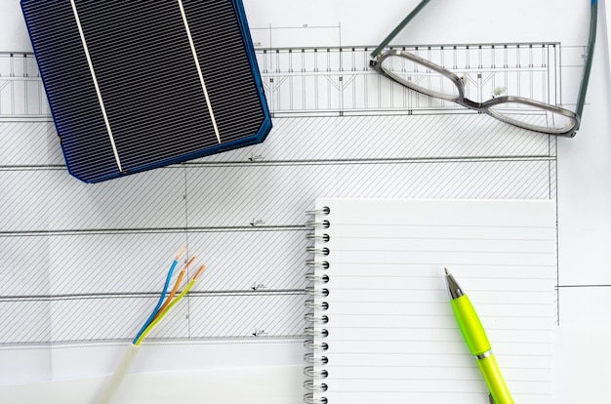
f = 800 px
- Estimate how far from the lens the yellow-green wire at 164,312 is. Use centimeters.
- 48.8 cm
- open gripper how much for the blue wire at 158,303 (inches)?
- 0.1 in
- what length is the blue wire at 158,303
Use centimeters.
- 5.6 cm
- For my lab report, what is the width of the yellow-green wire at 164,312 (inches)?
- 0.1 in
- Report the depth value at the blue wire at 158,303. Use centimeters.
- 49.2 cm
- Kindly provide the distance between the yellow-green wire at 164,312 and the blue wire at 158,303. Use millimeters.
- 8 mm
